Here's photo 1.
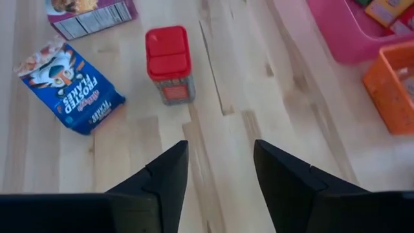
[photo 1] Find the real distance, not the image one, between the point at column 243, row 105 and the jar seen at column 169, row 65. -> Around 12.1 centimetres.
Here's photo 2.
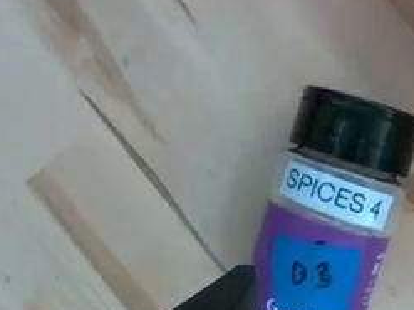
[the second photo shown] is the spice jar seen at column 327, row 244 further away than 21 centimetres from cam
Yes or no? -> No.
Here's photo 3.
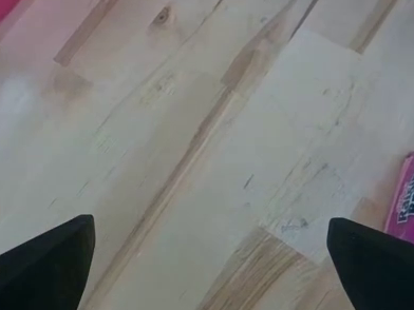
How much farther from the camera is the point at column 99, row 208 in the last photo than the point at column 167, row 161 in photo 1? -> 12.7 centimetres.
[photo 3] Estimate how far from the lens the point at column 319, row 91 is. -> Around 22.3 centimetres.
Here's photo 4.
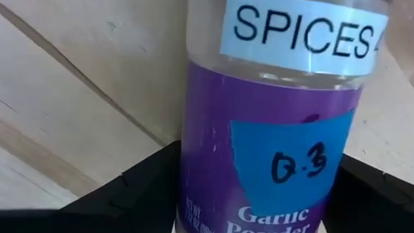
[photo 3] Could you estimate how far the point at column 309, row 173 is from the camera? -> Around 20.9 centimetres.
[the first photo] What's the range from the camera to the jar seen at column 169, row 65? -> Around 22.3 centimetres.
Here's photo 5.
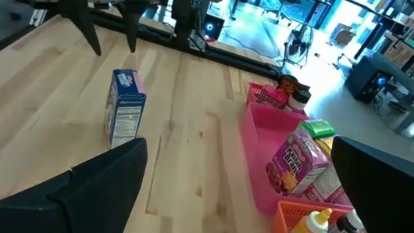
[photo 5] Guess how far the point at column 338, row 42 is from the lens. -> Around 484.4 centimetres.
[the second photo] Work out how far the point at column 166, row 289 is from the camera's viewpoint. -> Around 23.5 centimetres.
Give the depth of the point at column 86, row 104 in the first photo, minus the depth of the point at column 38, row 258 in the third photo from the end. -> 18.4 centimetres.
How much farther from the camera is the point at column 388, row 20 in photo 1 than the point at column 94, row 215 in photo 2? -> 7.3 centimetres.
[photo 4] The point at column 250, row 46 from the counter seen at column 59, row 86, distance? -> Around 7.1 centimetres.
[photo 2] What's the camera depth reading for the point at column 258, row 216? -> Around 22.5 centimetres.
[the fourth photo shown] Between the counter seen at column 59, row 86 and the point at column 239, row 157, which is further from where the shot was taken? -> The counter seen at column 59, row 86.
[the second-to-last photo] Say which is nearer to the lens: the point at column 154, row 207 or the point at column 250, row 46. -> The point at column 250, row 46.
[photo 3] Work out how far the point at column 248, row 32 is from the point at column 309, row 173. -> Around 10.3 centimetres.
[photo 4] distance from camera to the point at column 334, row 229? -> Around 8.2 centimetres.
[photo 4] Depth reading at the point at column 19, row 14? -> Around 8.4 centimetres.
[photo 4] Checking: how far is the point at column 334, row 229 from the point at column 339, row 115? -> Around 4.3 centimetres.
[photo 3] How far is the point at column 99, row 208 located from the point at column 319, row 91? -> Around 15.6 centimetres.
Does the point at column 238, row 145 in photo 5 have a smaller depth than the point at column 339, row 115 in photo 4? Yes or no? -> No.
